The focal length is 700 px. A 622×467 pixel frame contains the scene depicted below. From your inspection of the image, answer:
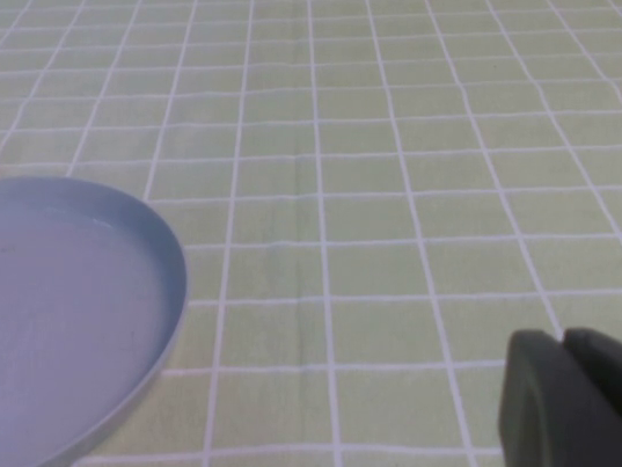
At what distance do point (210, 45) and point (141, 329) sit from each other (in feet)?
0.96

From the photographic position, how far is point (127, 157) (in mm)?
419

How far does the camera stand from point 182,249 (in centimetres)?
32.5

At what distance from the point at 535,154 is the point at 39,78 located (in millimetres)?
340

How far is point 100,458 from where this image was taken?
0.850 feet

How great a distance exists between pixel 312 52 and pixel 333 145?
0.420 ft

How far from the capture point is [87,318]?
0.31 m

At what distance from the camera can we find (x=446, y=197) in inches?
15.02

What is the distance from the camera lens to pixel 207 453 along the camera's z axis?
0.853 feet

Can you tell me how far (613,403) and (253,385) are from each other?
8.17 inches

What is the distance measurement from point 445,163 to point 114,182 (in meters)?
0.19

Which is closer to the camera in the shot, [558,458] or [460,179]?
[558,458]

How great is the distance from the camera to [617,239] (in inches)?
13.88

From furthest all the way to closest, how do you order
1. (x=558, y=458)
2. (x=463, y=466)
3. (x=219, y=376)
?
(x=219, y=376) → (x=463, y=466) → (x=558, y=458)

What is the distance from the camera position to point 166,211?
377 mm

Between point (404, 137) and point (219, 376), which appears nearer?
point (219, 376)

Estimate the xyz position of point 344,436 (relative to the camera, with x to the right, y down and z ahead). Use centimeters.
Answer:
(1.3, 7.7, 26.5)

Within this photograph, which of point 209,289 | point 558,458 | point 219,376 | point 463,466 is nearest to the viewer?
point 558,458

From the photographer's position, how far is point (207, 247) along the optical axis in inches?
13.88

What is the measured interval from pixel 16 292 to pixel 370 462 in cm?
18.3

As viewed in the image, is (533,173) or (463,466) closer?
(463,466)

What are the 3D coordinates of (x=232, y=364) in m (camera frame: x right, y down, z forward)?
(-0.033, 0.055, 0.293)

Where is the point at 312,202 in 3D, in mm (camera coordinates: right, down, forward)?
(1, -17, 381)
